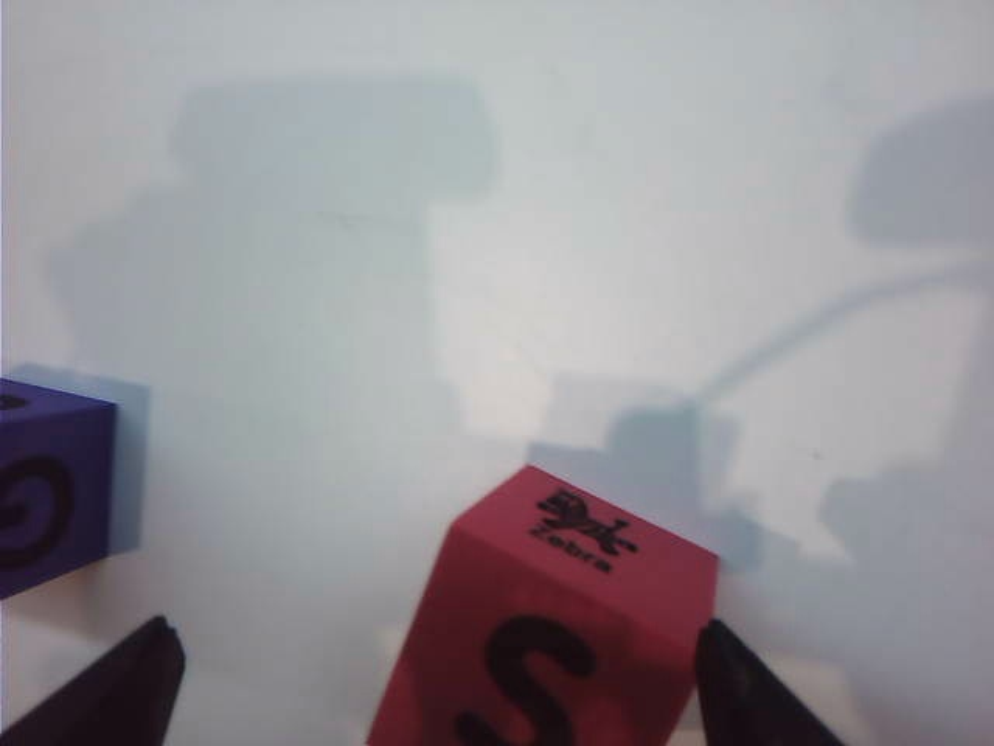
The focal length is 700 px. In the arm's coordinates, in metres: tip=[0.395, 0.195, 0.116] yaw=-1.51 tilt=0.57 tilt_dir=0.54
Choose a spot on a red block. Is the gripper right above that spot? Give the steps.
Red block: pixel (564, 610)
Spot straight below the gripper: (509, 569)
Error right in the image ~ 0.011 m
Error up in the image ~ -0.006 m
Image right, in the arm's axes = (cos(yaw), sin(yaw)) = (cos(-1.51), sin(-1.51)) = (0.061, -0.998)
Image up, in the arm's axes = (-sin(yaw), cos(yaw)) = (0.998, 0.061)
Move = error right * image right + error up * image up = 0.011 * (0.061, -0.998) + (-0.006) * (0.998, 0.061) = (-0.005, -0.011) m
New position = tip + move = (0.395, 0.195) + (-0.005, -0.011) = (0.390, 0.184) m
Length of the move = sqrt((-0.005)**2 + (-0.011)**2) = 0.012 m
Lined up (within 0.02 m)? 0.012 < 0.02, so yes
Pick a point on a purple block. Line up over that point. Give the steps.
Purple block: pixel (56, 434)
Spot straight below the gripper: (509, 569)
Error right in the image ~ -0.141 m
Error up in the image ~ 0.012 m
Image right, in the arm's axes = (cos(yaw), sin(yaw)) = (cos(-1.51), sin(-1.51)) = (0.061, -0.998)
Image up, in the arm's axes = (-sin(yaw), cos(yaw)) = (0.998, 0.061)
Move = error right * image right + error up * image up = -0.141 * (0.061, -0.998) + 0.012 * (0.998, 0.061) = (0.003, 0.141) m
New position = tip + move = (0.395, 0.195) + (0.003, 0.141) = (0.398, 0.336) m
Length of the move = sqrt(0.003**2 + 0.141**2) = 0.141 m
Lined up before moving (within 0.02 m)? 0.141 >= 0.02, so no
